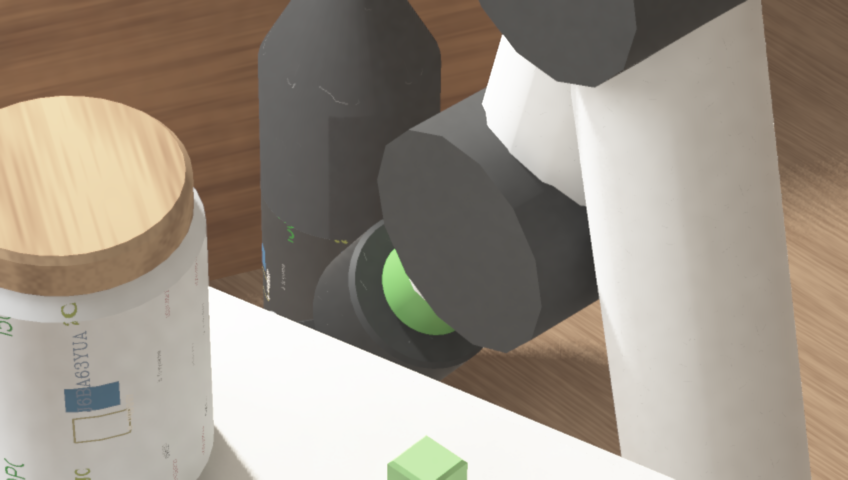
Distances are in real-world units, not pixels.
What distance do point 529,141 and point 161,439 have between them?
275 mm

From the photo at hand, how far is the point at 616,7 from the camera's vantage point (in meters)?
1.13

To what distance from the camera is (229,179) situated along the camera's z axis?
1860 millimetres

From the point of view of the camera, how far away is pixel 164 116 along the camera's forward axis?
1816mm

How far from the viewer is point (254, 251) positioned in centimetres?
190.0

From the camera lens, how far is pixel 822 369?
185.5cm

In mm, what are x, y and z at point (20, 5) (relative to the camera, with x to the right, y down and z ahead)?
(-200, -116, 1736)

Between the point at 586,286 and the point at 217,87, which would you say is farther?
the point at 217,87

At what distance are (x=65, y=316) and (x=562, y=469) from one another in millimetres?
170

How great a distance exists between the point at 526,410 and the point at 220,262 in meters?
0.19

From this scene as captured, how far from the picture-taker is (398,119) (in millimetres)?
1653

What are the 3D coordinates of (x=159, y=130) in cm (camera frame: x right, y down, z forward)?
(-7.5, -3.1, 99.1)

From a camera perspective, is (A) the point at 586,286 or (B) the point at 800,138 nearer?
(A) the point at 586,286

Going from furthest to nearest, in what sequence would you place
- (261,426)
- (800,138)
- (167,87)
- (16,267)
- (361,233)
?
(800,138)
(167,87)
(361,233)
(261,426)
(16,267)

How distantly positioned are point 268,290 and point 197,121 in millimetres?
121

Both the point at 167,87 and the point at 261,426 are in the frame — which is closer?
the point at 261,426

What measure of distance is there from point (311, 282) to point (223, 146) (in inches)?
6.02

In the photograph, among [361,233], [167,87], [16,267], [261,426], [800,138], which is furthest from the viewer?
[800,138]

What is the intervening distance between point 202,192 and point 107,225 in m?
0.90

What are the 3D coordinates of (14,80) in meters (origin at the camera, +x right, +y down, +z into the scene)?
(-0.206, -0.080, 1.765)

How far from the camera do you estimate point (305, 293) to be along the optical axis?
172.4cm

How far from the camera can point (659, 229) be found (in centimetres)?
120.4

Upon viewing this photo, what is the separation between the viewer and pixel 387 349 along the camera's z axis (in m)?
1.39
